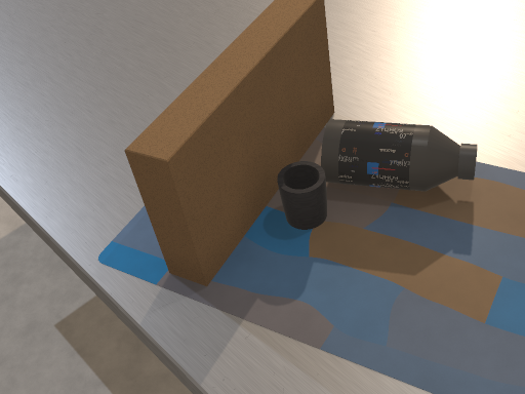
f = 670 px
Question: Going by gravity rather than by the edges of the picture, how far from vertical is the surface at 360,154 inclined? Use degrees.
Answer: 39 deg

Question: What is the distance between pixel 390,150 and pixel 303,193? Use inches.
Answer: 3 inches

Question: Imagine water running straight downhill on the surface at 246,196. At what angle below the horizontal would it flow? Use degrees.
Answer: 90 deg

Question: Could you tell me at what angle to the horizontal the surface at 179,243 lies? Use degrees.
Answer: 90 deg

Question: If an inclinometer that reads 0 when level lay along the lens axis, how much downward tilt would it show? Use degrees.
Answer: 42 deg

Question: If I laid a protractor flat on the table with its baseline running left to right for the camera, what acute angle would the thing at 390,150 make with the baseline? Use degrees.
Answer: 17 deg

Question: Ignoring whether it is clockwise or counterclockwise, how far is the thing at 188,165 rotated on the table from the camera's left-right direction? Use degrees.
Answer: 61 deg

